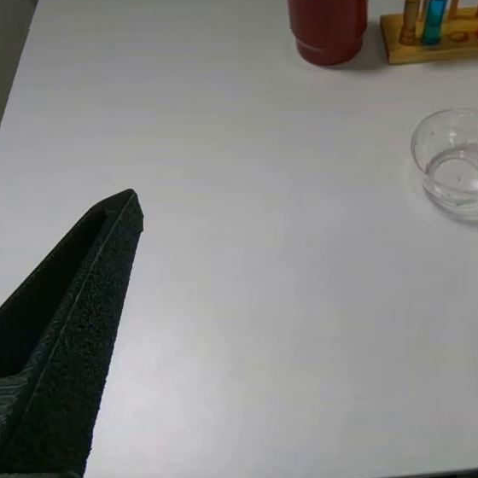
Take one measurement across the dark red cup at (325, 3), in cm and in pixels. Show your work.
True size: about 7.1 cm
Edge pixels: (288, 3), (366, 3)
Size in pixels = 366 - 288 = 78 px
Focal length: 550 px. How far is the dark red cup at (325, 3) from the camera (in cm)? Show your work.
Depth = focal length * true size / size in pixels = 550 * 7.1 / 78 = 50.1 cm
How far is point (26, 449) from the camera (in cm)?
7.2
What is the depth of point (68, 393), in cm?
8.5
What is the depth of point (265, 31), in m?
0.58
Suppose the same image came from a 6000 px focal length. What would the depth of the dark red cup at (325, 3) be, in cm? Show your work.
Depth = focal length * true size / size in pixels = 6000 * 7.1 / 78 = 546.2 cm
